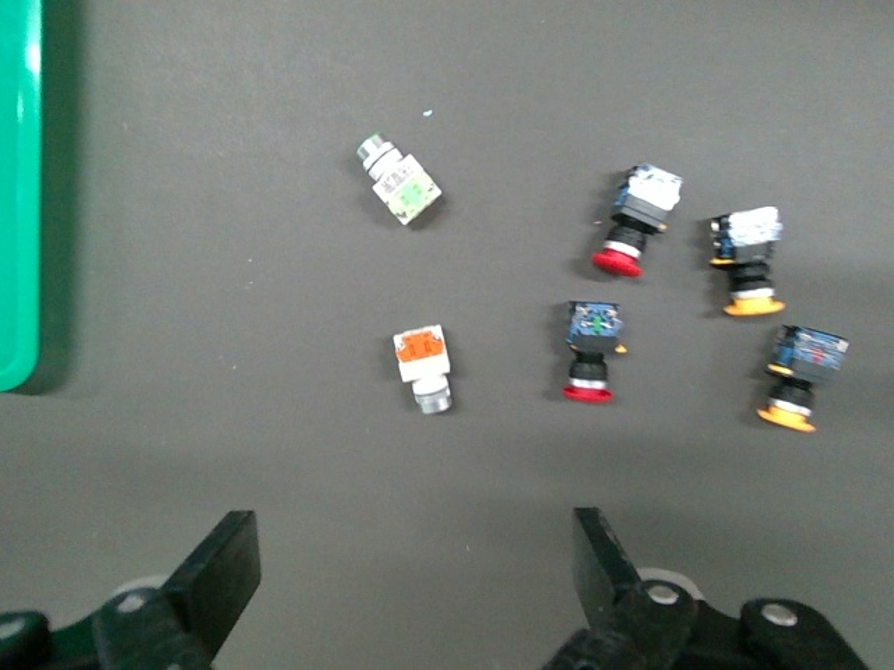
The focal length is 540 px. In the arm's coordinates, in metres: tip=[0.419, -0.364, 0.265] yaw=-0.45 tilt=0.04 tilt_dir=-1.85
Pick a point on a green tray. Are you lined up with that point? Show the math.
Green tray: at (17, 303)
Where the gripper would land: (435, 380)
Error right in the picture ≈ -0.323 m
Error up in the picture ≈ 0.064 m
Picture right, in the arm's axes = (cos(yaw), sin(yaw)) = (cos(-0.45), sin(-0.45)) = (0.900, -0.435)
Picture up, in the arm's axes = (-sin(yaw), cos(yaw)) = (0.435, 0.900)
Move = error right · picture right + error up · picture up = -0.323 · (0.900, -0.435) + 0.064 · (0.435, 0.900) = (-0.263, 0.198) m
New position = tip + move = (0.419, -0.364) + (-0.263, 0.198) = (0.156, -0.166) m
Length of the move = √((-0.263)² + 0.198²) = 0.329 m
Lined up (within 0.02 m)? 0.329 ≥ 0.02, so no
